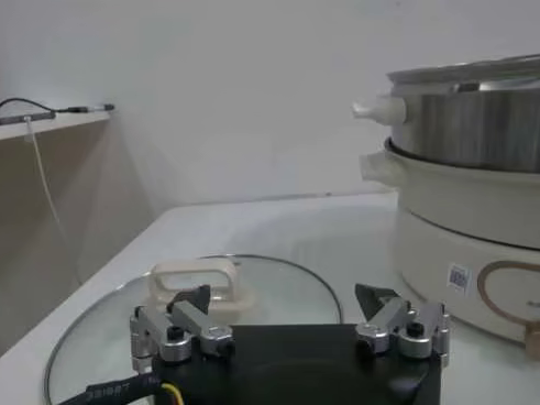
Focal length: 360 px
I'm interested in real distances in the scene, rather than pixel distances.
Prompt: How far from point x=419, y=386 is point x=195, y=164?
Response: 64.9 centimeters

Prompt: Depth reading at point x=398, y=367?
Response: 14.4 centimeters

Prompt: How far into the scene is point x=419, y=386, counting from the camera?
Response: 13.4 centimeters

